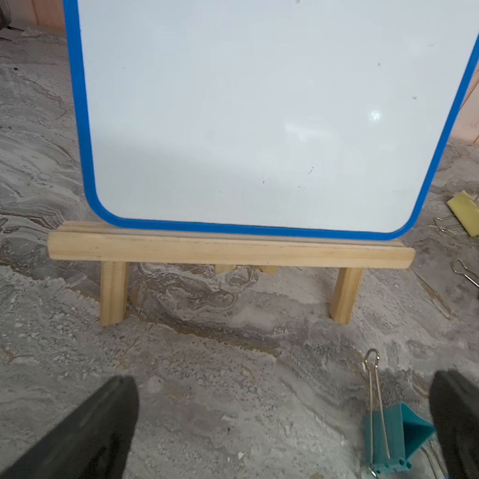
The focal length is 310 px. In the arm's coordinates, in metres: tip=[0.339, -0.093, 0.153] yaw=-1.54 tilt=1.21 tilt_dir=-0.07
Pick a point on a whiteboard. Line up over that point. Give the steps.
Whiteboard: pixel (275, 50)
Going straight down, the gripper lands at: (228, 444)
Error right in the picture: about -0.014 m (as if seen from straight overhead; perspective puts the point's pixel right of the landing spot)
Error up in the picture: about 0.130 m
Picture right, in the arm's axes = (cos(yaw), sin(yaw)) = (cos(-1.54), sin(-1.54)) = (0.031, -1.000)
Picture up, in the arm's axes = (-sin(yaw), cos(yaw)) = (1.000, 0.031)
Move = error right * picture right + error up * picture up = -0.014 * (0.031, -1.000) + 0.130 * (1.000, 0.031) = (0.130, 0.018) m
Target = tip + move = (0.339, -0.093) + (0.130, 0.018) = (0.469, -0.075) m
Distance to move = sqrt(0.130^2 + 0.018^2) = 0.131 m
Lined up already (within 0.02 m)? 0.131 >= 0.02, so no
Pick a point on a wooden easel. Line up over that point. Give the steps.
Wooden easel: pixel (80, 240)
Going straight down, the gripper lands at: (228, 444)
Error right in the picture: about -0.097 m
Error up in the picture: about 0.072 m
Picture right, in the arm's axes = (cos(yaw), sin(yaw)) = (cos(-1.54), sin(-1.54)) = (0.031, -1.000)
Picture up, in the arm's axes = (-sin(yaw), cos(yaw)) = (1.000, 0.031)
Move = error right * picture right + error up * picture up = -0.097 * (0.031, -1.000) + 0.072 * (1.000, 0.031) = (0.069, 0.099) m
Target = tip + move = (0.339, -0.093) + (0.069, 0.099) = (0.408, 0.006) m
Distance to move = sqrt(0.069^2 + 0.099^2) = 0.121 m
Lined up already (within 0.02 m)? 0.121 >= 0.02, so no
